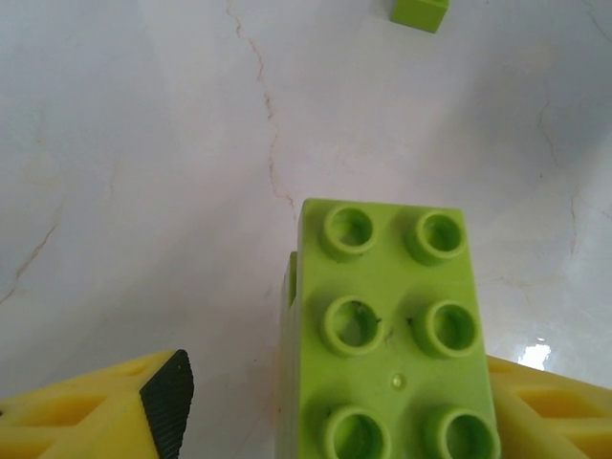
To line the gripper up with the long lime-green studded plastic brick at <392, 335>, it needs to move 1.3 centimeters right.
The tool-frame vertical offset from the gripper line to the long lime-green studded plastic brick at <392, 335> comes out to 2.9 centimeters up.
